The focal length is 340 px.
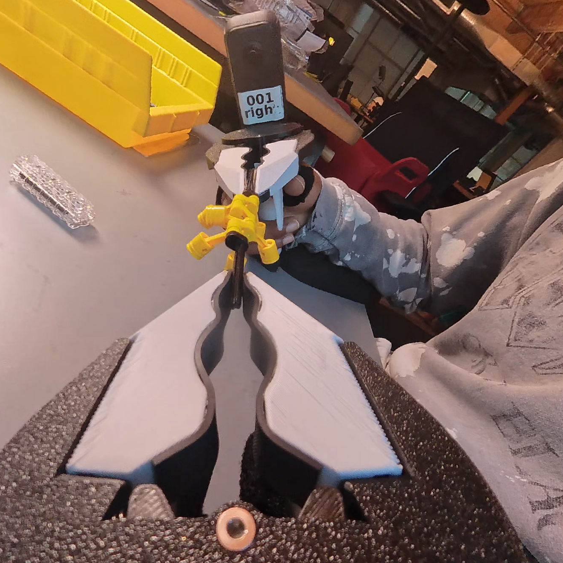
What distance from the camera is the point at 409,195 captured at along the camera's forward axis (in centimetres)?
133.6

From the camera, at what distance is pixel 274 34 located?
0.951 ft

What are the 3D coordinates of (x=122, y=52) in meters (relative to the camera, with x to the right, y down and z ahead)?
(-0.158, -0.221, 0.339)

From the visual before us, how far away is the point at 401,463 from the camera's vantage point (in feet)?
0.217

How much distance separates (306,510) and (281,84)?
0.336 m

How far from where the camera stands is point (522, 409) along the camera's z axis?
240 millimetres

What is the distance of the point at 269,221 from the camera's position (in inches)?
13.06

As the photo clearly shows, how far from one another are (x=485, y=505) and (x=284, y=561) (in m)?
0.038

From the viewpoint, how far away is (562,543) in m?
0.190

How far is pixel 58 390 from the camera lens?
6.27 inches

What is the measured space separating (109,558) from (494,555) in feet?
0.191

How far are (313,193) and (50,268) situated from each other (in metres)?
0.254

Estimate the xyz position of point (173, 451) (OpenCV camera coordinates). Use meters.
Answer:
(-0.021, 0.033, 0.062)

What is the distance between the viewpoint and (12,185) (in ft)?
0.815

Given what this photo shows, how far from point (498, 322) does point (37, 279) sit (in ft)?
1.167

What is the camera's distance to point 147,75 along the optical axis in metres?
0.344

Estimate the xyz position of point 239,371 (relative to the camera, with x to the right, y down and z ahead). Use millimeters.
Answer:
(-33, 68, 246)
